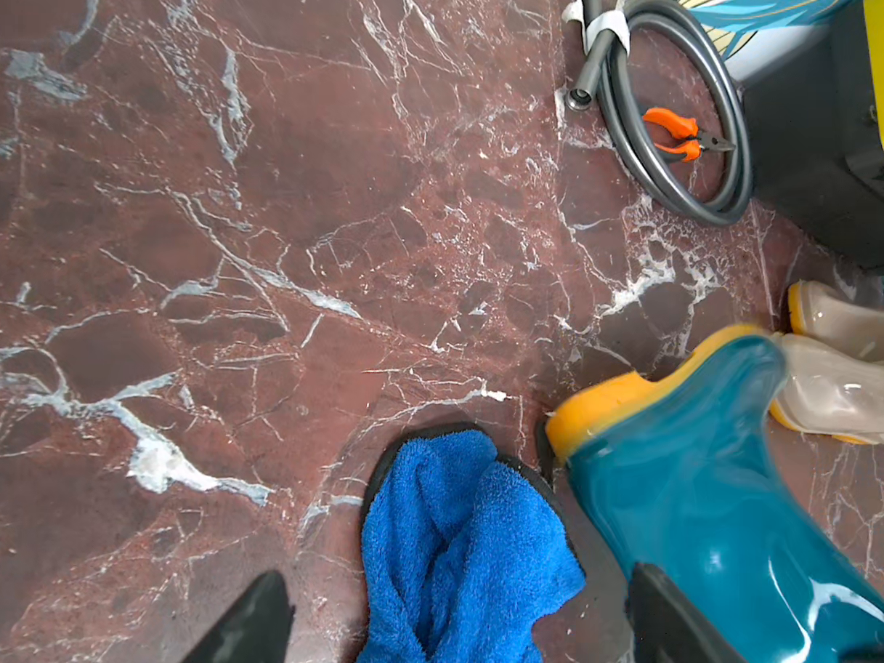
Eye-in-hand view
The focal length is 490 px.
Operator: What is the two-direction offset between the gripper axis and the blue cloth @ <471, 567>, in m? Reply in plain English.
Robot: The in-plane displacement from the gripper axis to the blue cloth @ <471, 567> amounts to 0.008 metres right and 0.138 metres down.
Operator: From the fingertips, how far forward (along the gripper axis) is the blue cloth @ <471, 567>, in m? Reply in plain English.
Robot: Ignoring sideways offset, the blue cloth @ <471, 567> is ahead of the fingertips along the approach axis by 0.107 metres.
